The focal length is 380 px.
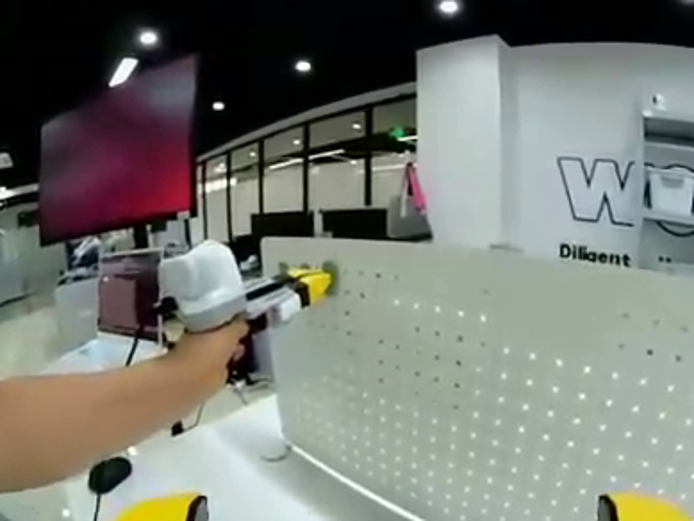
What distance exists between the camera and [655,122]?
1.44 meters

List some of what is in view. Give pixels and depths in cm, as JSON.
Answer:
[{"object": "pegboard", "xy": [539, 402], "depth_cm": 29.0}, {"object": "red screen", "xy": [120, 152], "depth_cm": 71.7}, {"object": "dark mouse", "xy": [111, 473], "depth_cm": 48.9}]

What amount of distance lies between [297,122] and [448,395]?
4952 mm

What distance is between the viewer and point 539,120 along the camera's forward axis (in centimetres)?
240.1

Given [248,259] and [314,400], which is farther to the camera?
[248,259]

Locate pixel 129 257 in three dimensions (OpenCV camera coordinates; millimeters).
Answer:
(-578, -31, 883)

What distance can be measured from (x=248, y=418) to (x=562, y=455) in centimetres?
63.2

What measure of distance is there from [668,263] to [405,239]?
1.92 metres

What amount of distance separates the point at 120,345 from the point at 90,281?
10.885 ft

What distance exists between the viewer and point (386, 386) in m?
0.43

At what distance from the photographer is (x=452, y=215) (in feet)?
8.83

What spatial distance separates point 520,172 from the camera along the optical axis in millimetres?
2557

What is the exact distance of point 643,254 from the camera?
1.94 m

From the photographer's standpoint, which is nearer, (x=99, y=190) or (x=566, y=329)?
(x=566, y=329)

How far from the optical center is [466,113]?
2.53 metres

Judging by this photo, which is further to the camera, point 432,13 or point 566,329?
point 432,13

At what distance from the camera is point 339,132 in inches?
173.85

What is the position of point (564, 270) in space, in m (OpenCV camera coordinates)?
(0.174, 0.003, 0.268)
